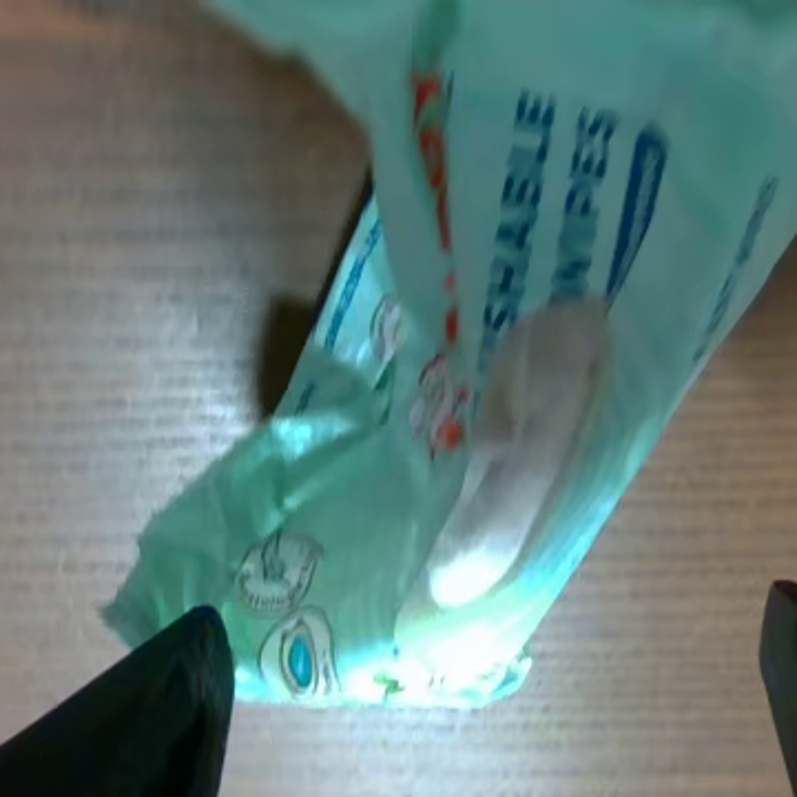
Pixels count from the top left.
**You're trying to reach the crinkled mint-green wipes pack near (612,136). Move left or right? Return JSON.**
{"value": "right"}

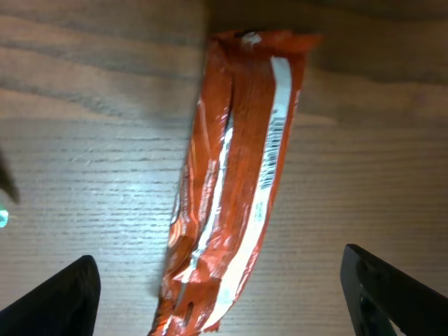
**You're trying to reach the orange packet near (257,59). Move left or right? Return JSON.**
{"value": "right"}

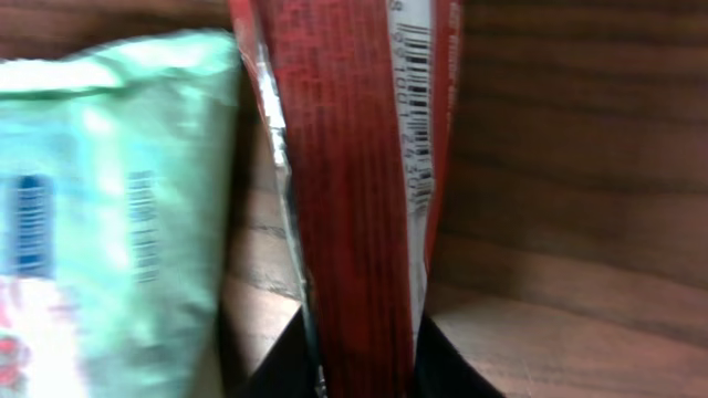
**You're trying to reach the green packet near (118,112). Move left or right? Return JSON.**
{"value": "left"}

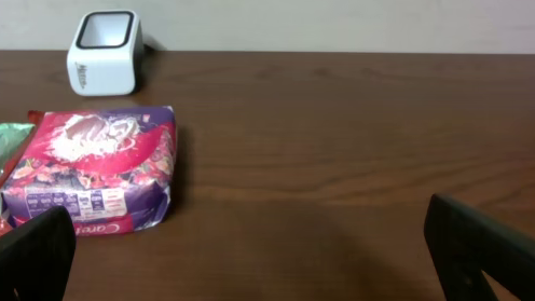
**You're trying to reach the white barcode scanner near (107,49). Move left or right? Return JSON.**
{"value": "left"}

